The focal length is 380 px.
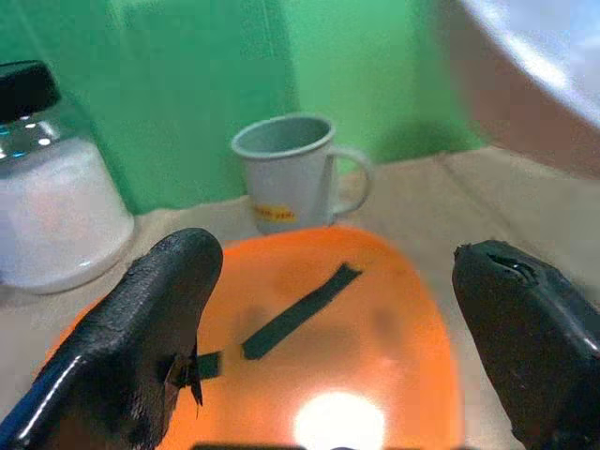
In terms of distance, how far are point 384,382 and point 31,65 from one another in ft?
1.009

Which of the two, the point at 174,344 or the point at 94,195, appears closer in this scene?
the point at 174,344

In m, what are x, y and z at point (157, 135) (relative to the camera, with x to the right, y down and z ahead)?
(-0.134, -0.081, 0.349)

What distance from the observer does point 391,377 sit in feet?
0.631

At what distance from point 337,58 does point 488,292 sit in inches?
11.95

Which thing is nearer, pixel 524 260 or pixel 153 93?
pixel 524 260

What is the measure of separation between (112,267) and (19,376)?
0.339ft

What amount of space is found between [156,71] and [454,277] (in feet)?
1.018

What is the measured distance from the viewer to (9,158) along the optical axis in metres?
0.253

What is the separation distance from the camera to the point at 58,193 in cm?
27.3

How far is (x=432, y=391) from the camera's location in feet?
0.589

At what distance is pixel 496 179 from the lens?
35.2 cm

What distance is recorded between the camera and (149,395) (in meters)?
0.065

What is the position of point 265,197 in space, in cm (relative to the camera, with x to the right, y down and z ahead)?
(-2.9, -2.1, 29.4)

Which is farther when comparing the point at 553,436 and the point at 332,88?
the point at 332,88

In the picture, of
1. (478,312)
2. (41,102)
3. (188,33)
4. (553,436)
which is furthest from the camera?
(188,33)

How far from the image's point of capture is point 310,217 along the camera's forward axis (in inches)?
11.90

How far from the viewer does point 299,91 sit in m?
0.347

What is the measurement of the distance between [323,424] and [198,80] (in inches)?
11.18

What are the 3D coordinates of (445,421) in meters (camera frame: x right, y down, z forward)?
(0.062, 0.086, 0.166)

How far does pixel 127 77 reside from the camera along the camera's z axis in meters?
0.320

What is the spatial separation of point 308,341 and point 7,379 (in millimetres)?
192

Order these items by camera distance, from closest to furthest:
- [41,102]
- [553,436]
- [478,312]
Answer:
[553,436] < [478,312] < [41,102]
